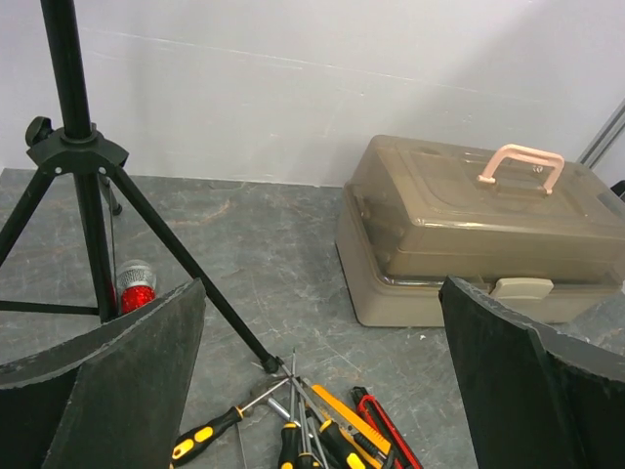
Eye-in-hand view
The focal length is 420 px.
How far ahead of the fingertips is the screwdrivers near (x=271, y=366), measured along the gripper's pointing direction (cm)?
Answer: approximately 12 centimetres
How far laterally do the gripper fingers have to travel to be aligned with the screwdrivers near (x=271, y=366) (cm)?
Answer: left: 7 centimetres
